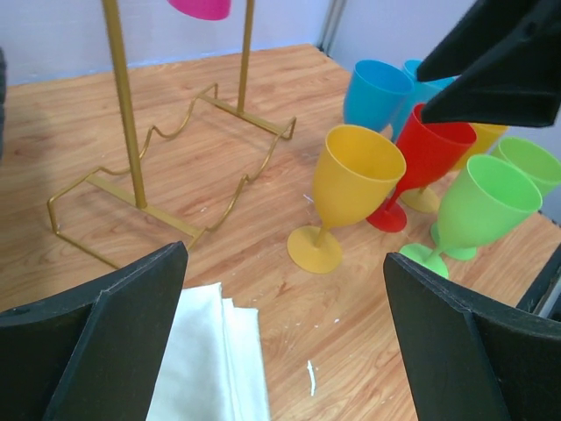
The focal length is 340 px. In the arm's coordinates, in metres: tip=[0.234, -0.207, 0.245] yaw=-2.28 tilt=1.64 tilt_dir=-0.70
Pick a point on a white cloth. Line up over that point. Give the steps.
White cloth: at (211, 377)
Going straight down, the gripper lands at: (233, 396)
Offset right in the image ~ -0.022 m
Offset up in the image ~ 0.013 m
Image right, in the arm's axes = (cos(yaw), sin(yaw)) = (cos(-2.28), sin(-2.28)) = (-0.651, -0.759)
Image up, in the arm's axes = (-sin(yaw), cos(yaw)) = (0.759, -0.651)
Move = offset right * image right + offset up * image up = -0.022 * (-0.651, -0.759) + 0.013 * (0.759, -0.651) = (0.024, 0.008) m
New position = tip + move = (0.234, -0.207) + (0.024, 0.008) = (0.258, -0.199) m
Length of the move = sqrt(0.024**2 + 0.008**2) = 0.025 m
Lined up to begin with (within 0.02 m)? 0.025 >= 0.02, so no
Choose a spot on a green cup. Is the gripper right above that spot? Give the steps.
Green cup: at (505, 188)
Going straight down, the gripper lands at: (233, 396)
Offset right in the image ~ 0.269 m
Offset up in the image ~ 0.201 m
Image right, in the arm's axes = (cos(yaw), sin(yaw)) = (cos(-2.28), sin(-2.28)) = (-0.651, -0.759)
Image up, in the arm's axes = (-sin(yaw), cos(yaw)) = (0.759, -0.651)
Move = offset right * image right + offset up * image up = 0.269 * (-0.651, -0.759) + 0.201 * (0.759, -0.651) = (-0.023, -0.335) m
New position = tip + move = (0.234, -0.207) + (-0.023, -0.335) = (0.211, -0.542) m
Length of the move = sqrt((-0.023)**2 + (-0.335)**2) = 0.336 m
Lined up (within 0.02 m)? 0.336 >= 0.02, so no
